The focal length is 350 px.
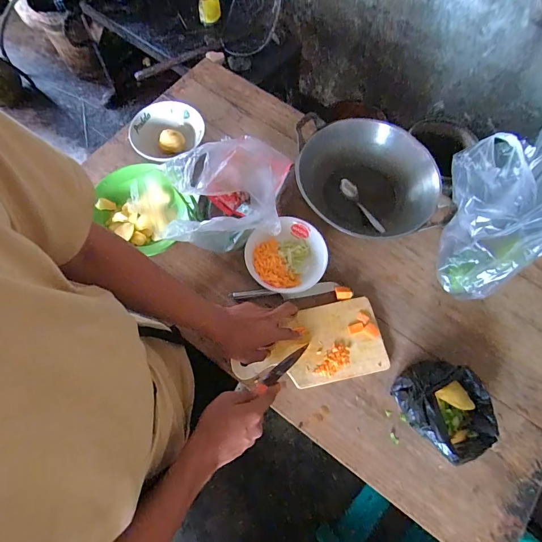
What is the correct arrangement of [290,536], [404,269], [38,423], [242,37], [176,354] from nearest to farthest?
[38,423] → [176,354] → [404,269] → [290,536] → [242,37]

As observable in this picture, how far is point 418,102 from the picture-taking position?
1578mm

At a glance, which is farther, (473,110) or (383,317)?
(473,110)

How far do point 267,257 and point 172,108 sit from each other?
42.7 cm

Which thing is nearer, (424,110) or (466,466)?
(466,466)

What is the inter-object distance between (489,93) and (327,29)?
2.602ft

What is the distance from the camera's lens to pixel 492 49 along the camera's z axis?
1270 millimetres

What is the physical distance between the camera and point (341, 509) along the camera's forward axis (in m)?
1.163

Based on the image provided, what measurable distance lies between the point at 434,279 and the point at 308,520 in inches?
37.93

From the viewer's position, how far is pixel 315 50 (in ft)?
5.741

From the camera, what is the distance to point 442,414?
59.8cm

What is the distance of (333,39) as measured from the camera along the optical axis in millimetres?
1670

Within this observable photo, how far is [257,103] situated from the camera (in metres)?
0.903

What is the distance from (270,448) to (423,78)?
5.447 feet

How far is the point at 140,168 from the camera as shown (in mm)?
744

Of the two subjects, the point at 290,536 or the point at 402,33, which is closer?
the point at 290,536

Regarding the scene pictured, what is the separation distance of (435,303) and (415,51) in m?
1.270

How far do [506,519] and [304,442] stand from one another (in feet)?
2.612

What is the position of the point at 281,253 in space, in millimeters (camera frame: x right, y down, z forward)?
(22, -37, 714)

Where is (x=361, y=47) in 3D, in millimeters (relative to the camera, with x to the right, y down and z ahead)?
(420, -1039, 1606)

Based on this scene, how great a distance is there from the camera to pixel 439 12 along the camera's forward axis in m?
1.288

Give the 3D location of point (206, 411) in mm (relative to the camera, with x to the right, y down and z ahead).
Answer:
(-91, 199, 488)

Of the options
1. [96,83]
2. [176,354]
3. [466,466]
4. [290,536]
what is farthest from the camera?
[96,83]
